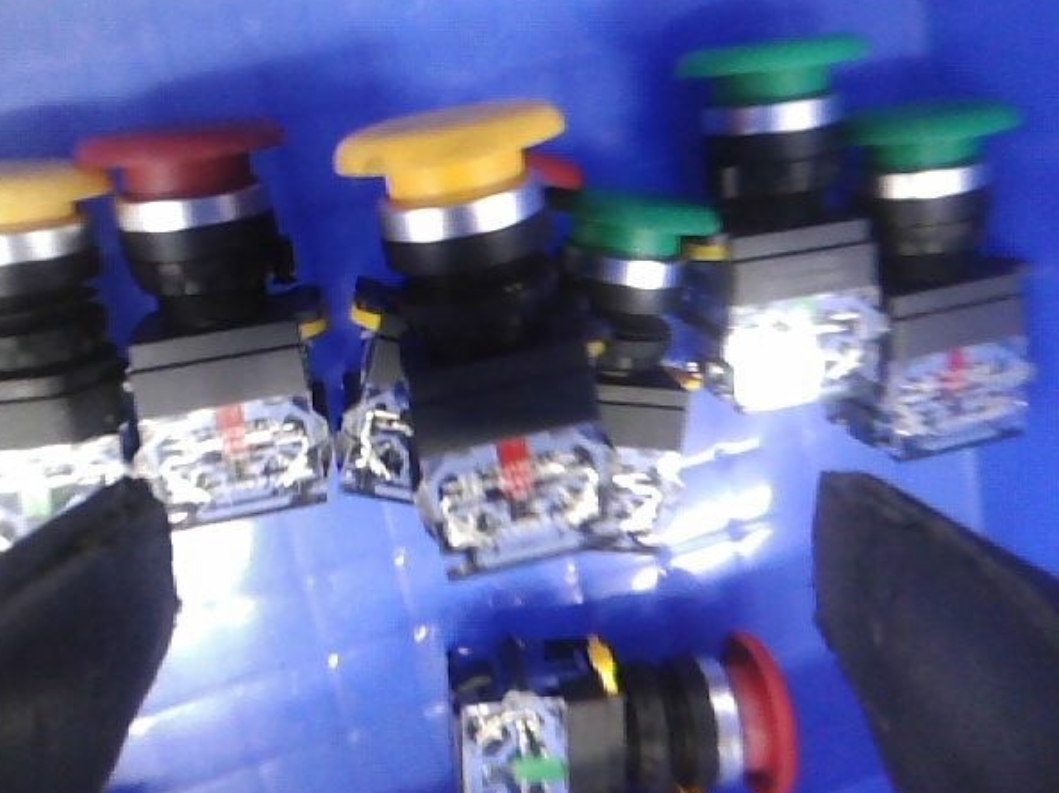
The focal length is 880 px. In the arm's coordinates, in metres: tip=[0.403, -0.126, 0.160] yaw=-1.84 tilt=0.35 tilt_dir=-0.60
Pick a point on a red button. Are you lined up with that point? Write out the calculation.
Red button: at (638, 727)
Where the gripper would land: (451, 516)
Gap right in the picture ~ 0.051 m
Gap up in the picture ~ -0.058 m
Picture right, in the arm's axes = (cos(yaw), sin(yaw)) = (cos(-1.84), sin(-1.84)) = (-0.266, -0.964)
Picture up, in the arm's axes = (-sin(yaw), cos(yaw)) = (0.964, -0.266)
Move = gap right * picture right + gap up * picture up = 0.051 * (-0.266, -0.964) + (-0.058) * (0.964, -0.266) = (-0.069, -0.034) m
Goal = tip + move = (0.403, -0.126) + (-0.069, -0.034) = (0.334, -0.160) m
Distance to move = sqrt((-0.069)**2 + (-0.034)**2) = 0.077 m
Lined up (within 0.02 m)? 0.077 >= 0.02, so no
